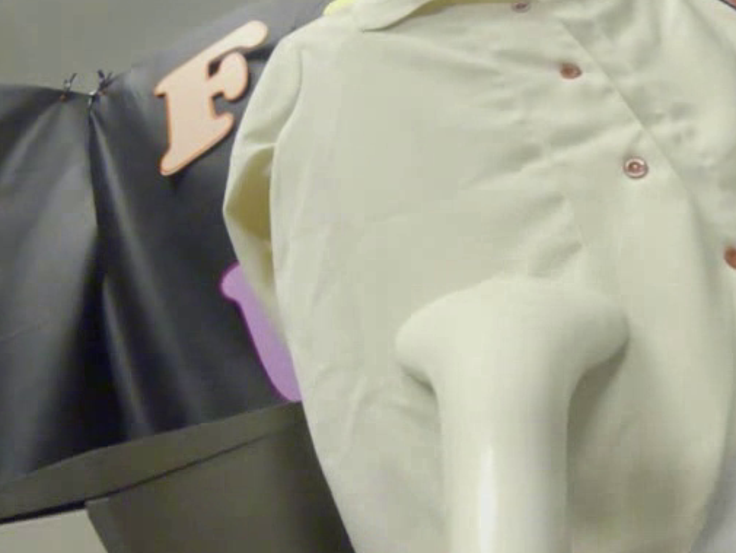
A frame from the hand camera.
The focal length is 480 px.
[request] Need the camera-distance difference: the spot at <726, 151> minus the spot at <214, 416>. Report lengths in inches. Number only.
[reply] -20.0
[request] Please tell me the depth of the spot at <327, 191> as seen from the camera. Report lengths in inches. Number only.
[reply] 12.0
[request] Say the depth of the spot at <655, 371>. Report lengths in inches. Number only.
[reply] 8.0
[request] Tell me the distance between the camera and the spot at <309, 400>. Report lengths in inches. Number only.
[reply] 10.3
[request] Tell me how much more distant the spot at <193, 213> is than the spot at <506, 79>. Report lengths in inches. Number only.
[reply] 20.0
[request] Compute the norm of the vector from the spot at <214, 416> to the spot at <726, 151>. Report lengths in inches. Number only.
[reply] 30.8
